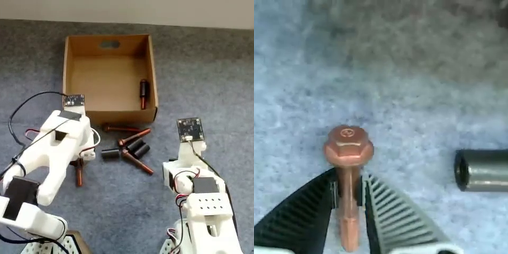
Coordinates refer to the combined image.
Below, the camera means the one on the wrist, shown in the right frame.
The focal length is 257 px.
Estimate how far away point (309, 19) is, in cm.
8.7
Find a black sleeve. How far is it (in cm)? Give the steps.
Location: (497, 169)
Opposite edges: (495, 191), (496, 150)
Size in the image = sqrt((496 - 495)**2 + (191 - 150)**2) = 41 px
Real size ~ 1.6 cm
Distance = focal length * real size / size in the image = 257 * 1.6 / 41 = 10.0 cm
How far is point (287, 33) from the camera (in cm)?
9.0
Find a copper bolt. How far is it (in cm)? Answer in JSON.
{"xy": [348, 150], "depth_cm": 9.8}
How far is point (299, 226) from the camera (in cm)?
8.9
